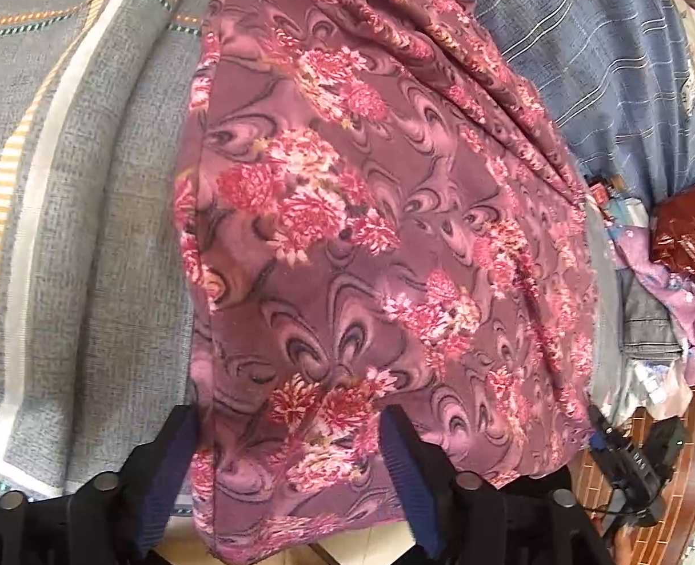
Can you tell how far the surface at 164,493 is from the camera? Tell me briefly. 2.6 inches or so.
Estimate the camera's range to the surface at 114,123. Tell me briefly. Depth: 3.3 inches.
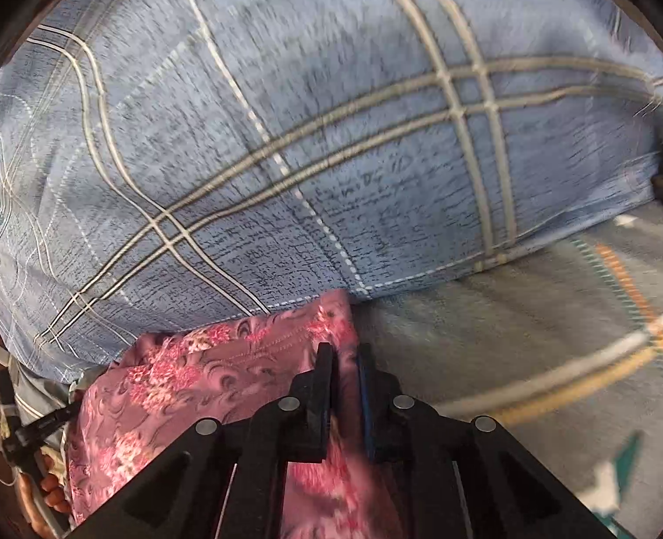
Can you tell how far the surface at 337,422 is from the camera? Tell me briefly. 3.3 inches or so.
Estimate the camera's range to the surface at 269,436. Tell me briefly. Depth: 2.4 inches.
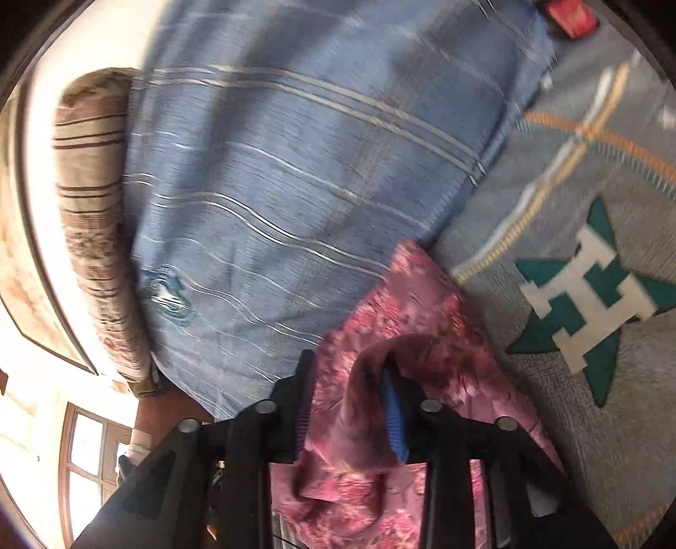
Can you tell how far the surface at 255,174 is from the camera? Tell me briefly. 9.2 inches or so.
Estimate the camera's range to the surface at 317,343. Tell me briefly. Depth: 14.7 inches.
